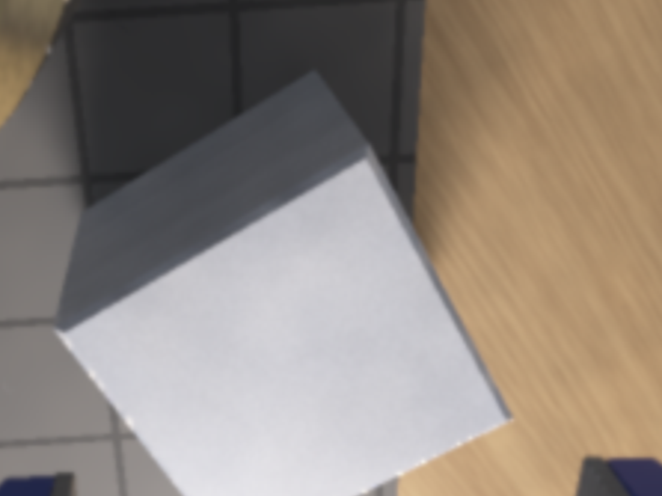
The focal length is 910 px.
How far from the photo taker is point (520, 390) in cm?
24.2

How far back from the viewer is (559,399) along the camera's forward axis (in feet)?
0.804

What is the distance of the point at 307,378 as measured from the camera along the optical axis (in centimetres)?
16.0

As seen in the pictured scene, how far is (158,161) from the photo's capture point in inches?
8.00

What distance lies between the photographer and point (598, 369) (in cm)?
24.3

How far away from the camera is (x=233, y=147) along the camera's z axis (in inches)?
7.25

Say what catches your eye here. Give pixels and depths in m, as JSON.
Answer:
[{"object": "block", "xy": [274, 322], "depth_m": 0.155}]

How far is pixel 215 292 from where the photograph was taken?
0.497ft

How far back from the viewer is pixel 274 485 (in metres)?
0.168
